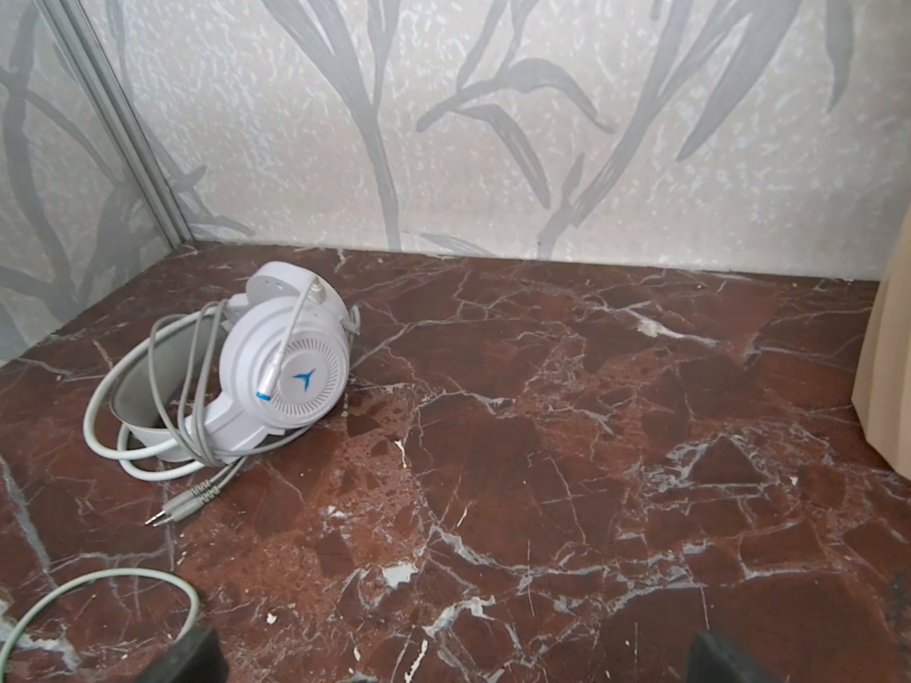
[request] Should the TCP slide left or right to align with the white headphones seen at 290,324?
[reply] Left.
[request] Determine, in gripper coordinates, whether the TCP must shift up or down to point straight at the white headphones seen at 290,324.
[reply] Down.
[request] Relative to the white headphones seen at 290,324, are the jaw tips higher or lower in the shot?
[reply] Lower.
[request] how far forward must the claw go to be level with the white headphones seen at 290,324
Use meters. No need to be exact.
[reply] 0.23 meters.
